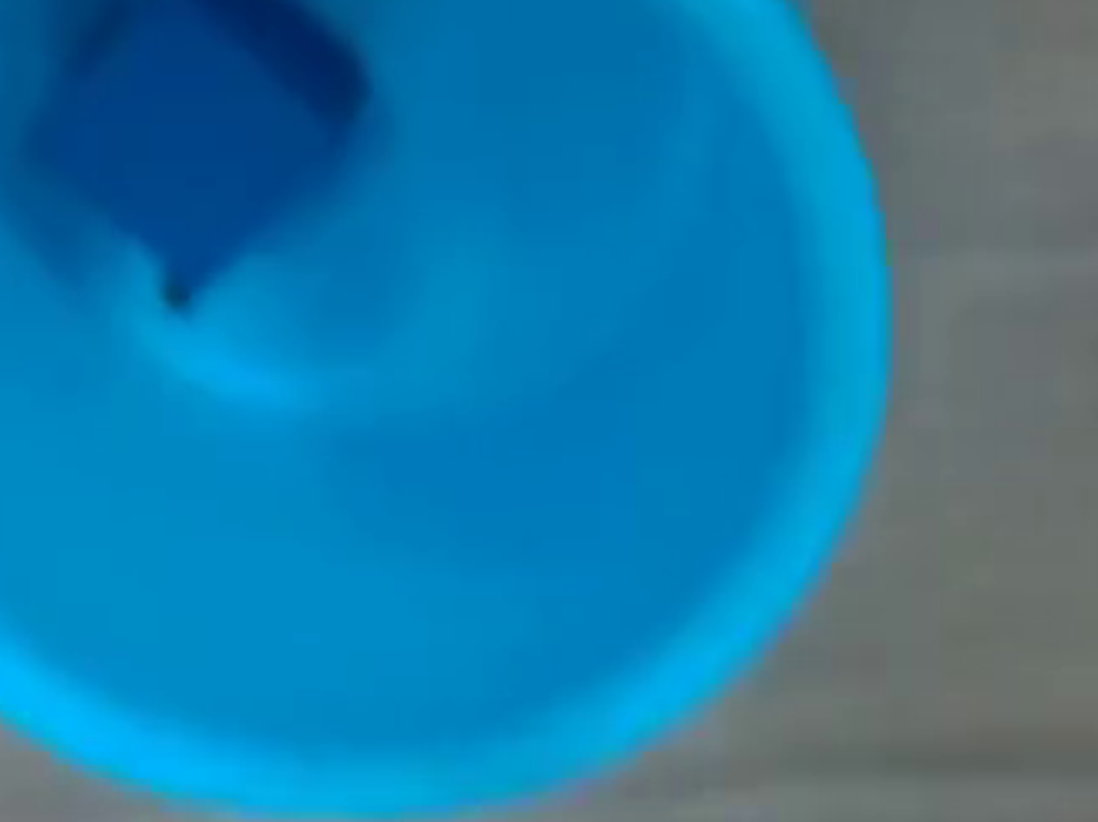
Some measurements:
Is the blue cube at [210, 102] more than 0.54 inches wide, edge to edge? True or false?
true

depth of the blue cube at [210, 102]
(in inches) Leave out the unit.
8.3

